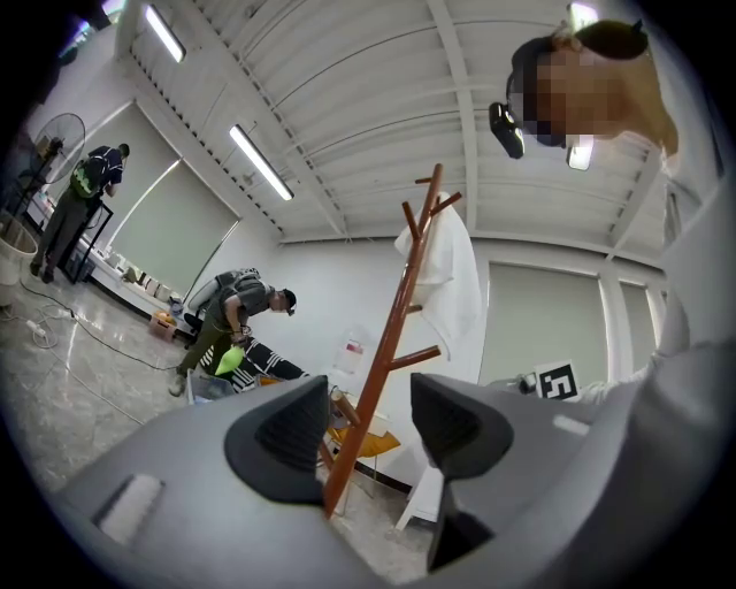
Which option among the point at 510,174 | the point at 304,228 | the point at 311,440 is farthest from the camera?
the point at 304,228

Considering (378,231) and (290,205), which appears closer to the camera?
(378,231)

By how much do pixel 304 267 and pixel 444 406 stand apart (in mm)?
3088

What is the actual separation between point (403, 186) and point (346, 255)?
50.19 inches

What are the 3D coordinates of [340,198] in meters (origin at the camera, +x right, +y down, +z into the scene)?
(-0.434, -1.320, 2.247)

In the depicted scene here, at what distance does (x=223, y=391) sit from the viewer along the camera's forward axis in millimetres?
1158

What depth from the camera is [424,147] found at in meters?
1.323

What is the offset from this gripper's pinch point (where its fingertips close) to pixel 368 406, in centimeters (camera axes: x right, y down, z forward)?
(-1.3, 13.6, 14.5)

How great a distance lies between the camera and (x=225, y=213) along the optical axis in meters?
2.583

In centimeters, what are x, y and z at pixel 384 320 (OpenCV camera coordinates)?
(14.0, 31.0, 186.7)

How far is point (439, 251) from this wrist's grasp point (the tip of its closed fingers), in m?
0.335

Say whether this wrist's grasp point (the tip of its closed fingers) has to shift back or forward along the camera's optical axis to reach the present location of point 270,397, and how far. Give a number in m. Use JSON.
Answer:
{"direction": "back", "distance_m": 0.053}

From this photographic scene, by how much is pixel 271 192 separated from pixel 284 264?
4.405 ft

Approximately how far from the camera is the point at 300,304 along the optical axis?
8.086 feet

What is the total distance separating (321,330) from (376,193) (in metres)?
1.859

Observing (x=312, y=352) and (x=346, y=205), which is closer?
(x=312, y=352)

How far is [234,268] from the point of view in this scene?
2.876 m

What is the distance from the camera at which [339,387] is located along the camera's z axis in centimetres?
142.9

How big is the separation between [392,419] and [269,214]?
3984 mm

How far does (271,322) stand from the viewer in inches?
99.08

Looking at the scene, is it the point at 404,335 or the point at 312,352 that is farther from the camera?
the point at 312,352

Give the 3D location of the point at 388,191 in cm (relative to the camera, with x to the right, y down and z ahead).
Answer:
(19.7, -122.2, 192.7)

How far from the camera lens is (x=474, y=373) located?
1333 mm

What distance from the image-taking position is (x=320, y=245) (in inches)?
118.54

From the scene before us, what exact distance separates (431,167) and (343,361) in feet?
6.916

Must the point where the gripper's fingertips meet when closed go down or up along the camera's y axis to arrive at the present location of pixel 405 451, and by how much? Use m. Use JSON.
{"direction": "down", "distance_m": 1.284}

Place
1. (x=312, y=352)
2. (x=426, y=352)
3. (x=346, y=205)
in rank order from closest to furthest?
1. (x=426, y=352)
2. (x=312, y=352)
3. (x=346, y=205)
